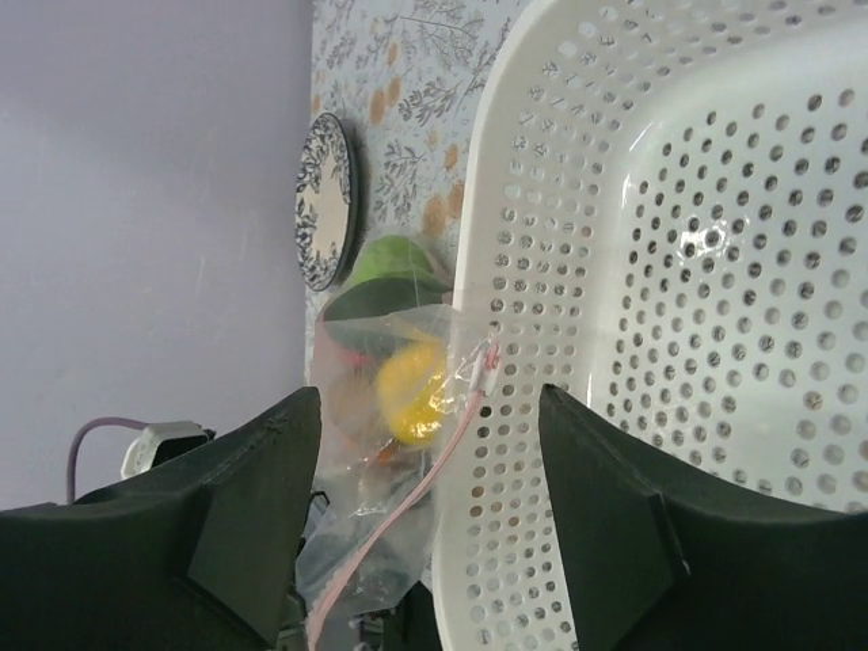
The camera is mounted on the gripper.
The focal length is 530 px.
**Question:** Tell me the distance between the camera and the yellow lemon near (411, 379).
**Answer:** 31.1 cm

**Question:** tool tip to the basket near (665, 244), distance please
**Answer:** 17.2 cm

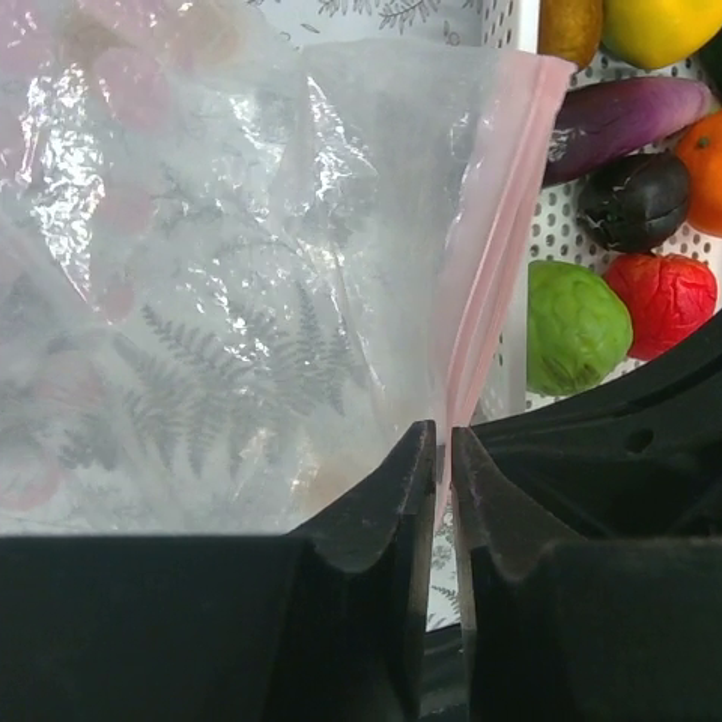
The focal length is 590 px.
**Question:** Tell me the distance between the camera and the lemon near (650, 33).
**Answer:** 29.5 cm

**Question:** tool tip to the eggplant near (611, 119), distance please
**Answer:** 22.3 cm

